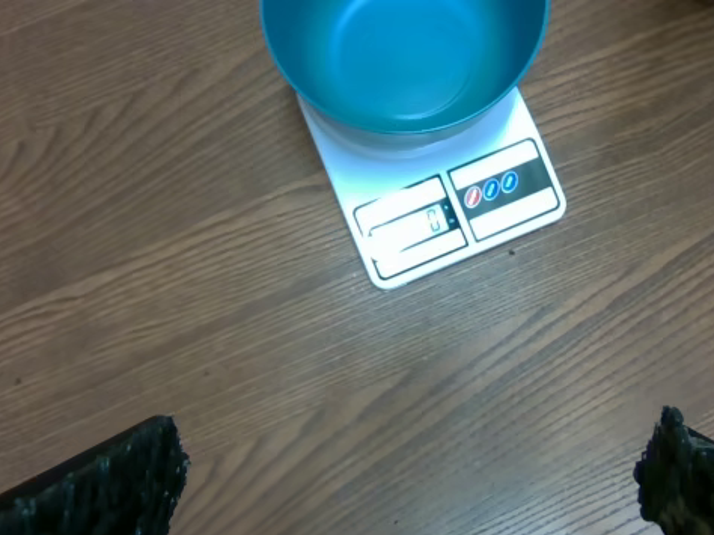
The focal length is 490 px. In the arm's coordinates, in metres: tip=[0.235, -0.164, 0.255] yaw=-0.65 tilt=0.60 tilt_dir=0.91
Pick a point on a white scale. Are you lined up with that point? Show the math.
White scale: pixel (443, 196)
Where the gripper would land if lowered straight down: (416, 372)
Gap right in the image: about 0.017 m
Gap up in the image: about 0.125 m
Image right, in the arm's axes = (cos(yaw), sin(yaw)) = (cos(-0.65), sin(-0.65)) = (0.796, -0.605)
Image up, in the arm's axes = (-sin(yaw), cos(yaw)) = (0.605, 0.796)
Move = gap right * image right + gap up * image up = 0.017 * (0.796, -0.605) + 0.125 * (0.605, 0.796) = (0.089, 0.089) m
Target = tip + move = (0.235, -0.164) + (0.089, 0.089) = (0.324, -0.075) m
Distance to move = sqrt(0.089^2 + 0.089^2) = 0.126 m
Lined up (within 0.02 m)? 0.126 >= 0.02, so no
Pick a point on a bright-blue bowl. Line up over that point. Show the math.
Bright-blue bowl: pixel (402, 65)
Where the gripper would land if lowered straight down: (416, 372)
Gap right in the image: about -0.014 m
Gap up in the image: about 0.213 m
Image right, in the arm's axes = (cos(yaw), sin(yaw)) = (cos(-0.65), sin(-0.65)) = (0.796, -0.605)
Image up, in the arm's axes = (-sin(yaw), cos(yaw)) = (0.605, 0.796)
Move = gap right * image right + gap up * image up = -0.014 * (0.796, -0.605) + 0.213 * (0.605, 0.796) = (0.118, 0.178) m
Target = tip + move = (0.235, -0.164) + (0.118, 0.178) = (0.353, 0.014) m
Distance to move = sqrt(0.118^2 + 0.178^2) = 0.214 m
Lined up before moving (within 0.02 m)? 0.214 >= 0.02, so no
